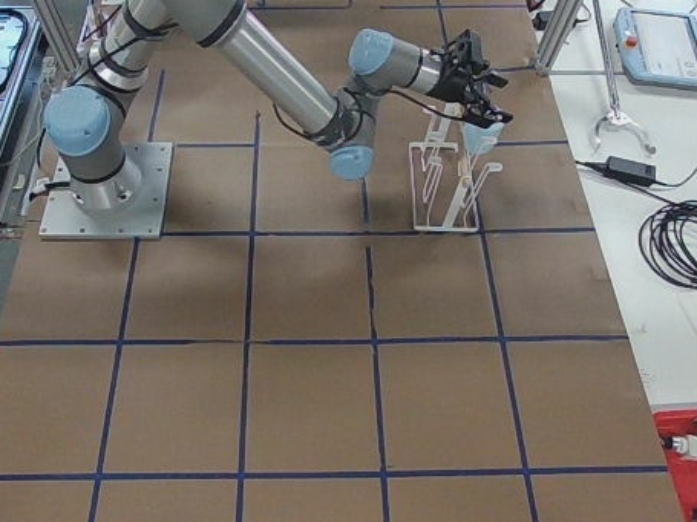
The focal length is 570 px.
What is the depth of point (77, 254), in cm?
115.6
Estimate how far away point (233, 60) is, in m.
0.841
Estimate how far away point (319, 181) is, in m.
1.247
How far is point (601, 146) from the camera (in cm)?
138.4
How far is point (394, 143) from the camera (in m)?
1.299
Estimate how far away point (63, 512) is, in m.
0.920
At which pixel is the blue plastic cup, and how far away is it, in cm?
(477, 140), 113.6 cm
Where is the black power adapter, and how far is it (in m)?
(645, 173), 1.320 m
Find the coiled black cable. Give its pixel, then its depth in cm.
(691, 244), 123.6 cm
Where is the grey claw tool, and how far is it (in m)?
(618, 118), 1.407 m
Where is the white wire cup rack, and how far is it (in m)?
(446, 179), 1.237 m
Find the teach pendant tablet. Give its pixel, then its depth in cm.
(665, 48), 151.8 cm
